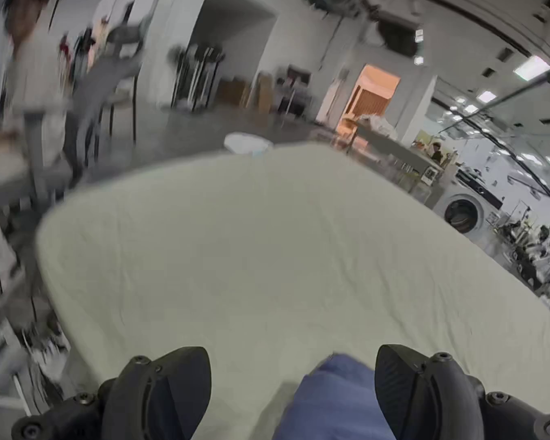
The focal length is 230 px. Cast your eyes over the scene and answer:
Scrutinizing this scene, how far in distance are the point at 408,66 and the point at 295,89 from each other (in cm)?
339.3

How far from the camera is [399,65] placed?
16.479 ft

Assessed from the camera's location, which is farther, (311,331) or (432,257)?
(432,257)

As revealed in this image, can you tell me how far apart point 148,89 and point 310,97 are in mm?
4222

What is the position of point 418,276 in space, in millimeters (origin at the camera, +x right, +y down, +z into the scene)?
(308, 116, 419)

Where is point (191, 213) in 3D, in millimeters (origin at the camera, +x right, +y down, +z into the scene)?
(-139, -13, 372)

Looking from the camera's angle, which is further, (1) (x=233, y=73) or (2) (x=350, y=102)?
(2) (x=350, y=102)

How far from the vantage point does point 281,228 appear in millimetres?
410

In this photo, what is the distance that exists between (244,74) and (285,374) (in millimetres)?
5883

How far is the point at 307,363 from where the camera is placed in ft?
0.705

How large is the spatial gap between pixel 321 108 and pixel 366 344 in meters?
6.811

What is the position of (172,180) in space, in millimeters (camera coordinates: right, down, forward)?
(-207, -82, 434)

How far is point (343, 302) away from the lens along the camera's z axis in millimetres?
305

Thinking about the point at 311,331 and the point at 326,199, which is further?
the point at 326,199

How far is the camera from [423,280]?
0.412 meters

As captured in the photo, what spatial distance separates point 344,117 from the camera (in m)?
6.489

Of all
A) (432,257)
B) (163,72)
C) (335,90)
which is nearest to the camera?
(432,257)

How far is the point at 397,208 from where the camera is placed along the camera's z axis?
72.3cm

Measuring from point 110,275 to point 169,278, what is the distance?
0.077 m

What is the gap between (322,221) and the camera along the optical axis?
477 mm

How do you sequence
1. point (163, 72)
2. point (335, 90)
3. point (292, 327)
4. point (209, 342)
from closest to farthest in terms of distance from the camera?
point (209, 342) < point (292, 327) < point (163, 72) < point (335, 90)

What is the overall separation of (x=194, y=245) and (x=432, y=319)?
1.369ft

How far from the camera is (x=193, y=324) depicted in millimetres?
220
